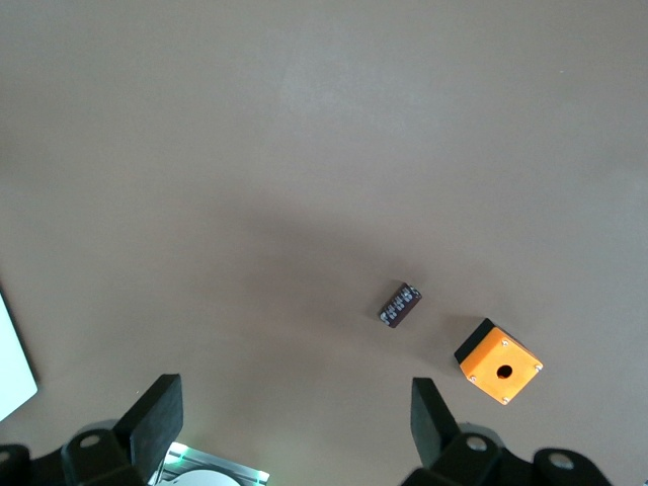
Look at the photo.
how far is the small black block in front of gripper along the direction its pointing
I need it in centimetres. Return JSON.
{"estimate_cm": 37.2}

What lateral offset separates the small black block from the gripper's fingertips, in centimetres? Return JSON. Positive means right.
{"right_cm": 11.6}

